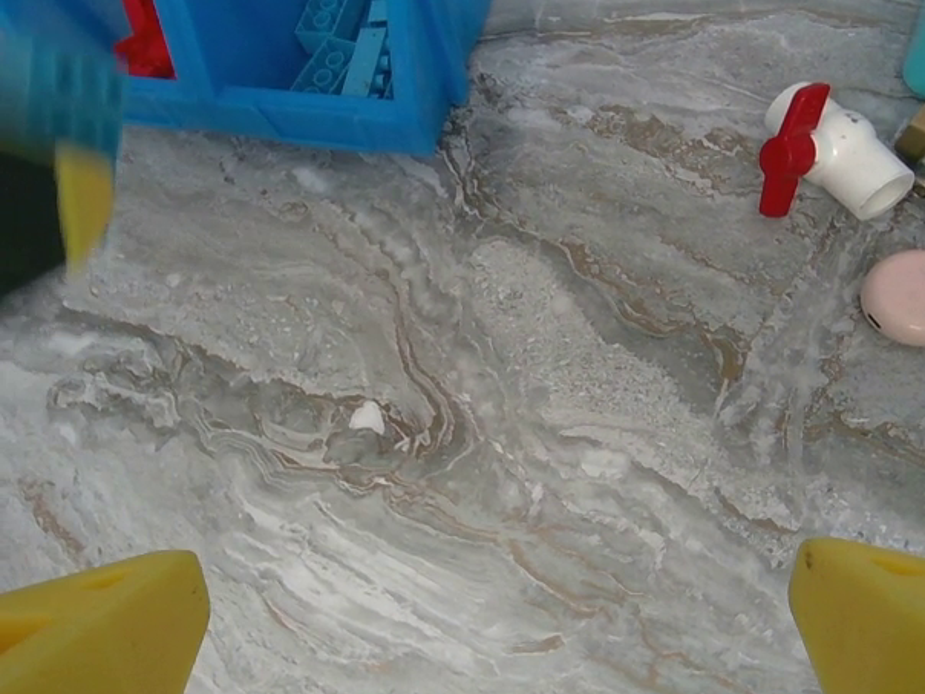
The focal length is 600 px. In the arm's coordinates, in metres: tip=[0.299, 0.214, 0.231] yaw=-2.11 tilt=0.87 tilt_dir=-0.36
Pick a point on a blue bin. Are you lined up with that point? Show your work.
Blue bin: at (247, 55)
Where the gripper would land if lowered straight down: (591, 595)
Gap right in the picture ≈ -0.195 m
Gap up in the picture ≈ 0.336 m
Picture right, in the arm's axes = (cos(yaw), sin(yaw)) = (cos(-2.11), sin(-2.11)) = (-0.513, -0.858)
Picture up, in the arm's axes = (-sin(yaw), cos(yaw)) = (0.858, -0.513)
Move = gap right × picture right + gap up × picture up = -0.195 × (-0.513, -0.858) + 0.336 × (0.858, -0.513) = (0.388, -0.005) m
New position = tip + move = (0.299, 0.214) + (0.388, -0.005) = (0.687, 0.209) m
Distance to move = √(0.388² + (-0.005)²) = 0.388 m
Lined up (within 0.02 m)? 0.388 ≥ 0.02, so no
